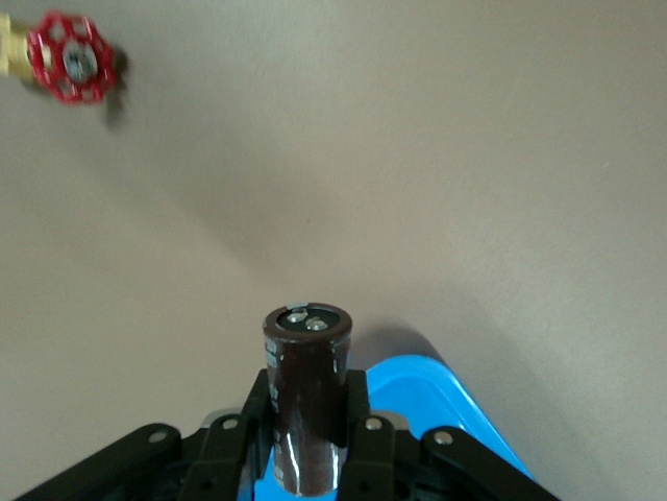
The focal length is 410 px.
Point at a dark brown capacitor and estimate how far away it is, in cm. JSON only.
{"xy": [306, 336], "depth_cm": 12.4}
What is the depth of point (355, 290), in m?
0.288
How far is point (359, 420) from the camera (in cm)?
12.1
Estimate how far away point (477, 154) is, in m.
0.261
